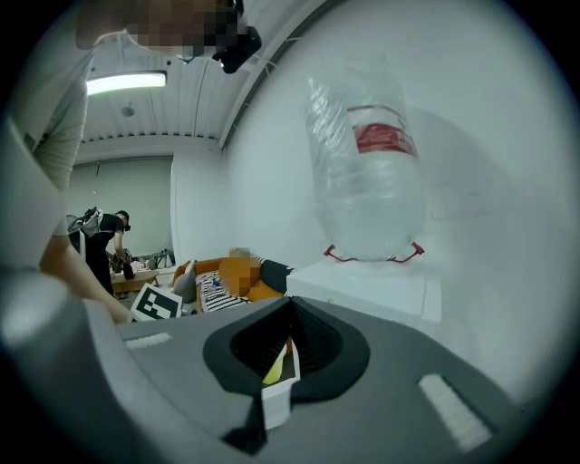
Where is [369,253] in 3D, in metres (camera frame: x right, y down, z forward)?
(0.151, 0.045, 0.248)

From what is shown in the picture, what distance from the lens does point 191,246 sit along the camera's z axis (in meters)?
2.163

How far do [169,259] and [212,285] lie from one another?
5.060 feet

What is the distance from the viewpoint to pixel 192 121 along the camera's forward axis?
1.685m

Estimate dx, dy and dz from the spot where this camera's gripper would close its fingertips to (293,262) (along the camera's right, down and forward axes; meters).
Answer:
(0.013, 0.176, 0.858)

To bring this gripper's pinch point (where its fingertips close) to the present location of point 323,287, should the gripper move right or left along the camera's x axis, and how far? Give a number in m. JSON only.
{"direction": "right", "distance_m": 0.061}

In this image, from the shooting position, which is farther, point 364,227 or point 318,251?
point 318,251

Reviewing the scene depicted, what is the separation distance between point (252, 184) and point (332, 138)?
4.409 ft

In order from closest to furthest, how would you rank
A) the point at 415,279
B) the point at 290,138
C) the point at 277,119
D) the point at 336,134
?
the point at 415,279 → the point at 336,134 → the point at 290,138 → the point at 277,119

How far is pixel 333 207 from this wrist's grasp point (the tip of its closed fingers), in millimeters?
198

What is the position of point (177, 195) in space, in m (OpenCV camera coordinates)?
(-2.110, -0.644, 2.041)

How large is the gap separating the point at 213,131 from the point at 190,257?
2443mm

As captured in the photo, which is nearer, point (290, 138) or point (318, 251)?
point (318, 251)

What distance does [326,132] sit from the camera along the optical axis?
0.239 metres

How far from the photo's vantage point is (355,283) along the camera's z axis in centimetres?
21.6

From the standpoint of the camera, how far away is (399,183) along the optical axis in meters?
0.184

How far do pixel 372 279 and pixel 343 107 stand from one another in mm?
324

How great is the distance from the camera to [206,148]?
2.300m

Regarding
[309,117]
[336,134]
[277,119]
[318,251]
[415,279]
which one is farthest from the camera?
[277,119]

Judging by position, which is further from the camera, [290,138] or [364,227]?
[290,138]

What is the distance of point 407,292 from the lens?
16.1cm

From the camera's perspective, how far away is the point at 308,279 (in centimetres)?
26.7

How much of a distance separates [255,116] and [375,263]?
1.891m

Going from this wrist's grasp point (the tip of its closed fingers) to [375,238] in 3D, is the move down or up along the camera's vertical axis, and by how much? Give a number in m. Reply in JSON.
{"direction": "up", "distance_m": 0.038}

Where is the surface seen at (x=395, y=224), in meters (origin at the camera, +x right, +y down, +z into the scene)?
(0.173, -0.010, 0.198)

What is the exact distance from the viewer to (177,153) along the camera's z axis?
1.987 meters

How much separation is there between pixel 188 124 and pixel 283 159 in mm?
2362
